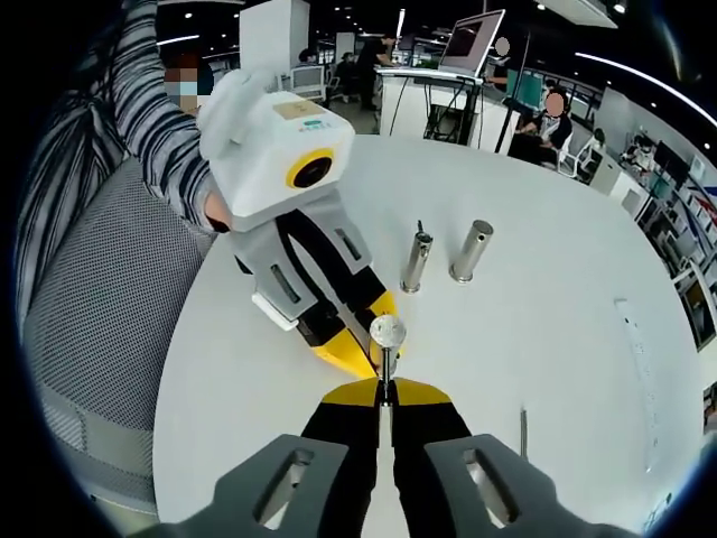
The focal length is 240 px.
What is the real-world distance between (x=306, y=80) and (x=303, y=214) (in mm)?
3256

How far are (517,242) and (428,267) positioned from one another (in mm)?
147

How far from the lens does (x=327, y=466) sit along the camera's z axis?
45 mm

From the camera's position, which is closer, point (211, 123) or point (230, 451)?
point (211, 123)

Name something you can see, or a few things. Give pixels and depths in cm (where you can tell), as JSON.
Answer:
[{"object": "upright metal pin", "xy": [389, 332], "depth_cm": 12.6}, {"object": "loose cotter pin", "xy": [523, 430], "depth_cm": 13.6}, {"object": "bare metal pin", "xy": [471, 250], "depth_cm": 20.1}, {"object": "thin cotter pin", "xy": [383, 373]}]

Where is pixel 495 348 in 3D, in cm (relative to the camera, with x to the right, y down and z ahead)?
(11.1, 6.7, 18.7)

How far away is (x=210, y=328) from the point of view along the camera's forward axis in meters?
0.182

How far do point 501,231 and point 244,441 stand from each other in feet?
1.211

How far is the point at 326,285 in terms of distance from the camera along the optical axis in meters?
0.222

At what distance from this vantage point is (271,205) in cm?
11.6

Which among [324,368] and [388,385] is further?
[324,368]

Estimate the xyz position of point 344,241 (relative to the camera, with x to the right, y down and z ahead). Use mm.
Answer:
(-20, -23, 164)

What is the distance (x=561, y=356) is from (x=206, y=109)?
33.8 cm

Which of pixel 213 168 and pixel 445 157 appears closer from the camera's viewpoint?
pixel 213 168

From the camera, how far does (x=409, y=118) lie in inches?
66.52

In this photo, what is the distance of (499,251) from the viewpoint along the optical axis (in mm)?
264

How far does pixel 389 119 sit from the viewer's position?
1.749 metres

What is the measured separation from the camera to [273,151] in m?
0.084
